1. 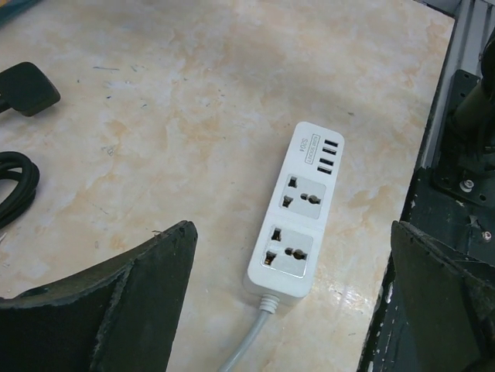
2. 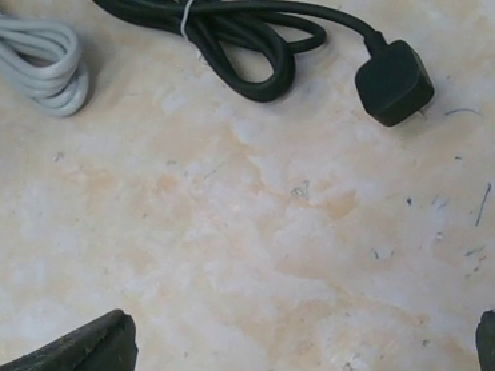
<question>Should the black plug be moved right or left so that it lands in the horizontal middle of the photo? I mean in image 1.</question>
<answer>right</answer>
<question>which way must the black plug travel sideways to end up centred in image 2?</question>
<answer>left</answer>
